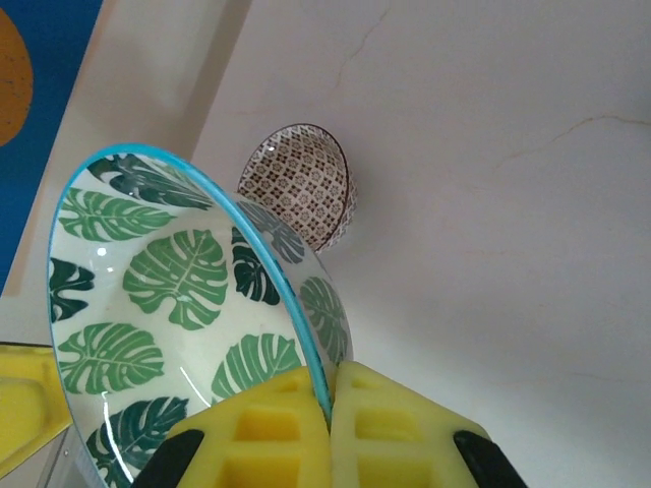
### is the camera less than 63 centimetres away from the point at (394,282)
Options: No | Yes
Yes

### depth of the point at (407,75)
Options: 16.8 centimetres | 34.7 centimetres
34.7 centimetres

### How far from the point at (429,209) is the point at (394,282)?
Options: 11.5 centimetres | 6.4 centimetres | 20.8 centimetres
6.4 centimetres

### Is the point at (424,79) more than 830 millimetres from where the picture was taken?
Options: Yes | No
No

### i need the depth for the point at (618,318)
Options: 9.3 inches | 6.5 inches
9.3 inches

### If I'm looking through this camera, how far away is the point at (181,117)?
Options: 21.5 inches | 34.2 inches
21.5 inches

